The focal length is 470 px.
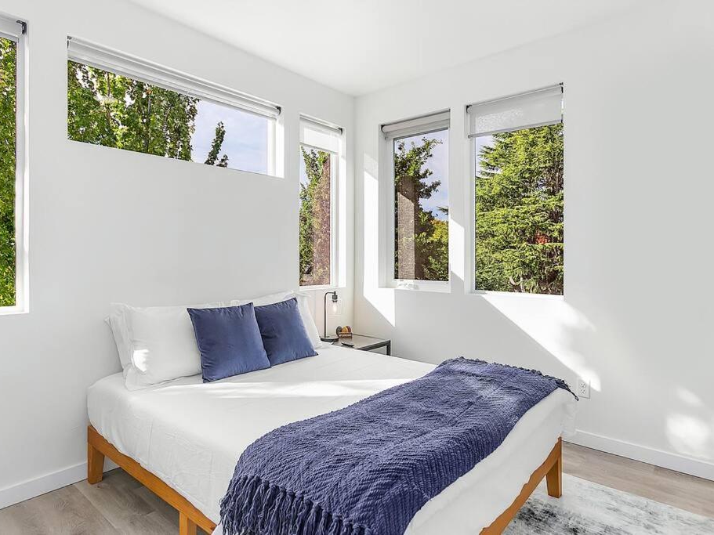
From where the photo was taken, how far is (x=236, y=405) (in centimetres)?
216

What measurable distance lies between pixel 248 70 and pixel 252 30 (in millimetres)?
396

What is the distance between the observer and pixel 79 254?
2580mm

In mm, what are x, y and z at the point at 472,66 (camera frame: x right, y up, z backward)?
(902, 1568, -3630)

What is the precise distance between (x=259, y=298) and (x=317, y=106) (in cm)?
175

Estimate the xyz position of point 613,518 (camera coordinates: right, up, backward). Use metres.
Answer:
(1.24, -1.21, -2.26)

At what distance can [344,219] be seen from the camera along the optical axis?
437 cm

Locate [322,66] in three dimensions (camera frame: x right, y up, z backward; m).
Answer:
(-0.28, 1.61, -3.72)

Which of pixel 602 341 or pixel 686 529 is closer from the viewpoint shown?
pixel 686 529

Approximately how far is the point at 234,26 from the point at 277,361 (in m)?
2.22

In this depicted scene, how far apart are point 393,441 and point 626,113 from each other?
260 cm

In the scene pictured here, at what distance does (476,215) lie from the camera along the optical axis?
3758 millimetres

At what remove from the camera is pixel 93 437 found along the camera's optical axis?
2.53m

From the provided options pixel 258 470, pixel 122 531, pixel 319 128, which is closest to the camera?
pixel 258 470

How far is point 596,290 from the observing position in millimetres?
3079

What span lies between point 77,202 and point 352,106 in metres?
2.65

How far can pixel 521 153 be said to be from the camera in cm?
352

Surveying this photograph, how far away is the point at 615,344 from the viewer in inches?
118

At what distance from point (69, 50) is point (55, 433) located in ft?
6.98

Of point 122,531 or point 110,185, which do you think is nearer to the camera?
point 122,531

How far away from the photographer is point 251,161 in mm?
3619

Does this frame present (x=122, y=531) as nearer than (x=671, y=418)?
Yes

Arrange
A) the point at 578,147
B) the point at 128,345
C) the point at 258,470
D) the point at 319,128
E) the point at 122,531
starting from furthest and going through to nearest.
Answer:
the point at 319,128
the point at 578,147
the point at 128,345
the point at 122,531
the point at 258,470
